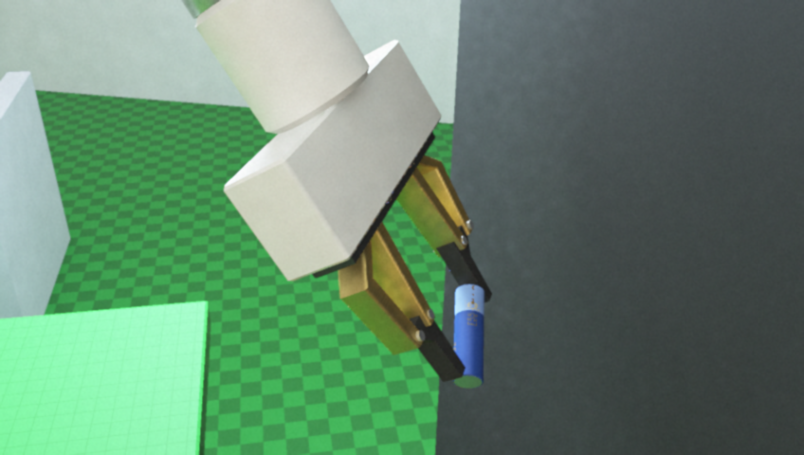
Identify the one closer to the camera: the battery at (469,334) or the surface at (326,202).
The surface at (326,202).
closest to cam between the surface at (210,303) and the surface at (284,177)?
The surface at (284,177).
Which sits further from the lens, the surface at (334,277) or the surface at (118,330)?
The surface at (334,277).
Using depth, how far is the battery at (469,334) from the surface at (210,303) (centimeters)?
~172.7 centimetres.
Say the depth of the surface at (421,257). Measure in centimeters.
~221.3 centimetres.
